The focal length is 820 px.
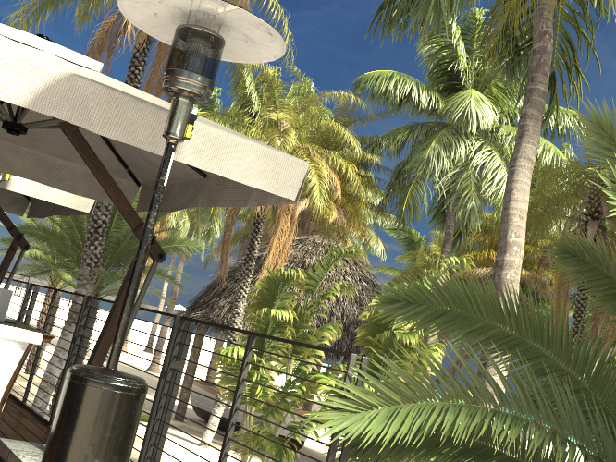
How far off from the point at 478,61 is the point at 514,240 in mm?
19499

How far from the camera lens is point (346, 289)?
592 inches

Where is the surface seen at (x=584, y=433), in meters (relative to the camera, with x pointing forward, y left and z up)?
(3.55, -1.19, -0.87)

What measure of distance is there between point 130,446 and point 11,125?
7.14ft

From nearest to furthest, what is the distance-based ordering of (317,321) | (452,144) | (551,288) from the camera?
(317,321), (452,144), (551,288)

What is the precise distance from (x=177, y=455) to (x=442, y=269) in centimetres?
801

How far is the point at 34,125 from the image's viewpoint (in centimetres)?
449

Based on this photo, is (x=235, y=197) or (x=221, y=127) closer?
(x=221, y=127)

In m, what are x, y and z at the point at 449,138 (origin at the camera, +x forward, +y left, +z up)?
(27.26, -4.75, 3.11)

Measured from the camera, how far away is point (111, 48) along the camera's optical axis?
19.4 meters

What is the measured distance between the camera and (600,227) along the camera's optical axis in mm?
19885

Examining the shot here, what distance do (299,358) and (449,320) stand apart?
9713 mm

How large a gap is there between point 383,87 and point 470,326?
23790mm

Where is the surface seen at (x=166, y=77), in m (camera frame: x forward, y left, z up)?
(3.22, 0.56, 0.61)

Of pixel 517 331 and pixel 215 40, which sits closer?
pixel 215 40

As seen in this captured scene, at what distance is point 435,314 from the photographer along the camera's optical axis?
184 inches

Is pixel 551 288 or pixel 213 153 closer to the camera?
pixel 213 153

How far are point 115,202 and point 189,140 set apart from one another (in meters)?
1.21

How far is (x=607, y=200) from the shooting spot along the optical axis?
19.5 meters

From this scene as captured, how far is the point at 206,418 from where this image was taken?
25565 millimetres

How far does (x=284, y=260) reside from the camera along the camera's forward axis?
2101 centimetres

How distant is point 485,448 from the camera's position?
15.9 ft

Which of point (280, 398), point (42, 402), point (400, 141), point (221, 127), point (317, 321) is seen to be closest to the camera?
point (221, 127)
